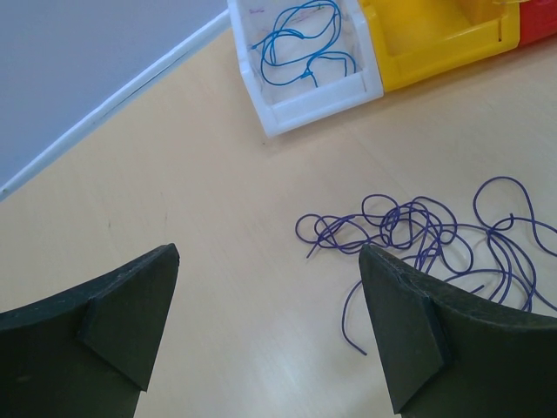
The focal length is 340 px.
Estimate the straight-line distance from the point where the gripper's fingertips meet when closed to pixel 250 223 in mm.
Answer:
202

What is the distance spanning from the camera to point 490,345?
0.191 ft

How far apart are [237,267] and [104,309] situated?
9.81 inches

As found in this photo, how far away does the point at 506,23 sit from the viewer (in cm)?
28.7

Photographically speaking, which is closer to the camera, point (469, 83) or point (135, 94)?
point (469, 83)

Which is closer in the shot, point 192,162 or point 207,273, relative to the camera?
point 207,273

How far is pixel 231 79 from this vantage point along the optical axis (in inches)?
16.87

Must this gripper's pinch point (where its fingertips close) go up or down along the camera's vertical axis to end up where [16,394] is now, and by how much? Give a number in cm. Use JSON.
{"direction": "down", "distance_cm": 1.7}

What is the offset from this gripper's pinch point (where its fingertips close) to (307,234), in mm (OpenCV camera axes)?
(31, 4, 176)

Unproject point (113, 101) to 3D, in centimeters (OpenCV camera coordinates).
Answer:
(-24.5, -16.5, 49.5)

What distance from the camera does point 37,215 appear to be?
0.453m

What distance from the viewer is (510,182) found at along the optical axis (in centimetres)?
28.7

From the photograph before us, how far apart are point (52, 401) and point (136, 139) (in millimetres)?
422

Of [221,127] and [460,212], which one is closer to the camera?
[460,212]

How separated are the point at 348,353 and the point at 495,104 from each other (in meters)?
0.262

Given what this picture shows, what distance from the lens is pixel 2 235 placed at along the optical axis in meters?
0.462

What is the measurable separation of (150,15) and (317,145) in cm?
29.4

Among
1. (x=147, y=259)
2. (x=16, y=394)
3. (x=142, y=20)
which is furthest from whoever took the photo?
(x=142, y=20)

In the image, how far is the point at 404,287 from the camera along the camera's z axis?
9.8 centimetres

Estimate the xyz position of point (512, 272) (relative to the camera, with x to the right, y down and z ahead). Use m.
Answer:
(0.181, 0.046, 0.264)

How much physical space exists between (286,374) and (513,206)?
236 mm

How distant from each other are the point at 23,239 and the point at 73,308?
0.468m

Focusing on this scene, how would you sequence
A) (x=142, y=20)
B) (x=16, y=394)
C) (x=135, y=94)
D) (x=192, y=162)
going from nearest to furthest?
1. (x=16, y=394)
2. (x=192, y=162)
3. (x=142, y=20)
4. (x=135, y=94)

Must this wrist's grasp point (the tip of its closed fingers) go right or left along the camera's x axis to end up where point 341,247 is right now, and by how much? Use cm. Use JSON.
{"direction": "right", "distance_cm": 6.1}

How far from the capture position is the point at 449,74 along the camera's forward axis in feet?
1.111

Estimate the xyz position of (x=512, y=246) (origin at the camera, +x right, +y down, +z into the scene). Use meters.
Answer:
(0.185, 0.026, 0.270)

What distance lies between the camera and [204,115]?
1.382 ft
